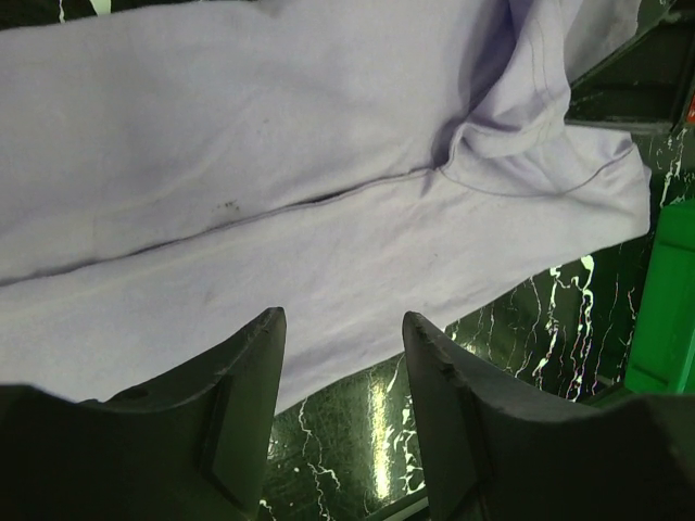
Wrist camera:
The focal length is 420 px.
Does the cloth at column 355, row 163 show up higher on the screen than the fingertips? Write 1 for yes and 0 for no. 1
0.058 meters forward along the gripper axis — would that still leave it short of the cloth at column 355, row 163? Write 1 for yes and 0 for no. 1
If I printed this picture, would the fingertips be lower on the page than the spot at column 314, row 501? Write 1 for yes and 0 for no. 0
